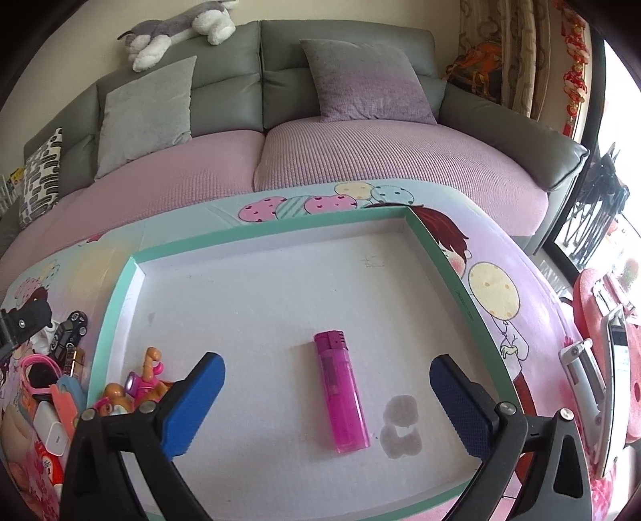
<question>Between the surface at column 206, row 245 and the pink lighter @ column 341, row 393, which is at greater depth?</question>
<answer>The surface at column 206, row 245.</answer>
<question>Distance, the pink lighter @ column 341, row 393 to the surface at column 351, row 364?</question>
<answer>1.0in.</answer>
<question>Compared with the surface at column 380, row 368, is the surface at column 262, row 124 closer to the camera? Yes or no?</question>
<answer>No.</answer>
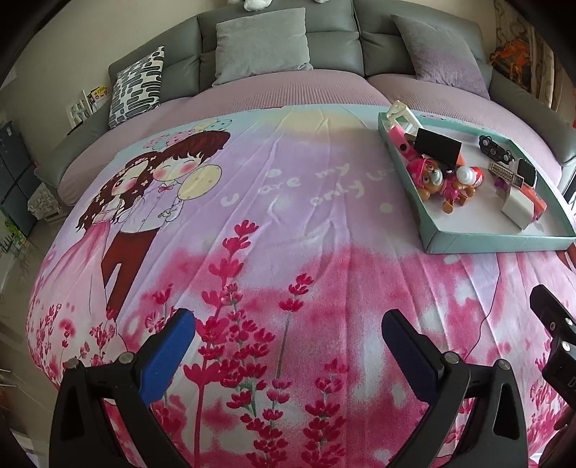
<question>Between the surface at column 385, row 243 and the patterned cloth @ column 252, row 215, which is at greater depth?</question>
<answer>The patterned cloth @ column 252, row 215.</answer>
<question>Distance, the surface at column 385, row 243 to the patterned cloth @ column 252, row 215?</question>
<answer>4.9in.</answer>
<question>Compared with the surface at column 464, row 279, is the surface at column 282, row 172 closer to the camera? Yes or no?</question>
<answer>No.</answer>
